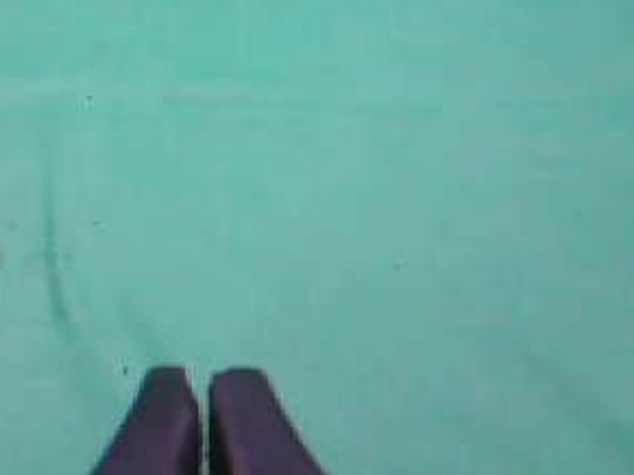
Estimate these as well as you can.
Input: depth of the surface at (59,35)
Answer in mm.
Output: About 412 millimeters.
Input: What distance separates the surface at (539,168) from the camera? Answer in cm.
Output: The camera is 36.1 centimeters from the surface at (539,168).
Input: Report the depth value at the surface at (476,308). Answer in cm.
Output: The surface at (476,308) sits about 31.5 centimeters away.
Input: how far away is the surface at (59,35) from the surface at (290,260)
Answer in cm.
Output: I get 15.4 centimeters.
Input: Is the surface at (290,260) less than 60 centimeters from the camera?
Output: yes
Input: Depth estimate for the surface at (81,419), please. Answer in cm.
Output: 28.1 centimeters from the camera.
